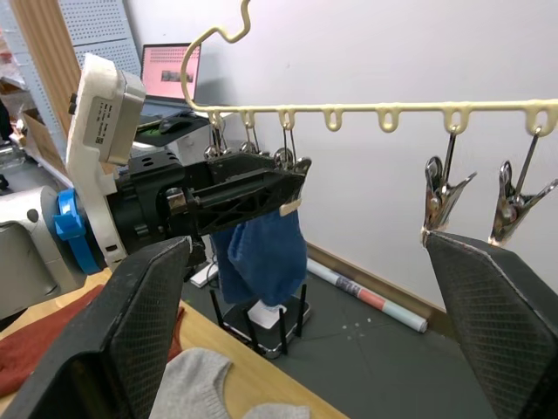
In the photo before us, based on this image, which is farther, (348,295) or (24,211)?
(348,295)

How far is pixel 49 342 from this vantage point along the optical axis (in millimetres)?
387

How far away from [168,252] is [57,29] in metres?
0.455

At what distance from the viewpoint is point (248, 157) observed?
0.226 m

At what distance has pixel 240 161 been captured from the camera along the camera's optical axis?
0.225 metres

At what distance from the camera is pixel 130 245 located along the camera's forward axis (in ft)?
0.575

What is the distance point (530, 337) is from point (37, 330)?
0.496 m

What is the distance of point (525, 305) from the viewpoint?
0.208 ft

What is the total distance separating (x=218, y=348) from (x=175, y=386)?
0.058m

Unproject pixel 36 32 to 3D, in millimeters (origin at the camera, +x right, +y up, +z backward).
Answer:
(-285, 203, -396)

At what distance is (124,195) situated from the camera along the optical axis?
173 millimetres

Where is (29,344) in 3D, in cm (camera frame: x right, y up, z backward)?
(-28.7, -15.9, -38.6)

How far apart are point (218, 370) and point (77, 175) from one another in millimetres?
276

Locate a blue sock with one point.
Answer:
[259,252]

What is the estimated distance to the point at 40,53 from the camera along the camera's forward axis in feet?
1.334

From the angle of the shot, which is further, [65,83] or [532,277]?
[65,83]

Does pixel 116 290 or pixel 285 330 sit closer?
pixel 116 290

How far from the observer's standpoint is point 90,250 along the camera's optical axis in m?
0.176
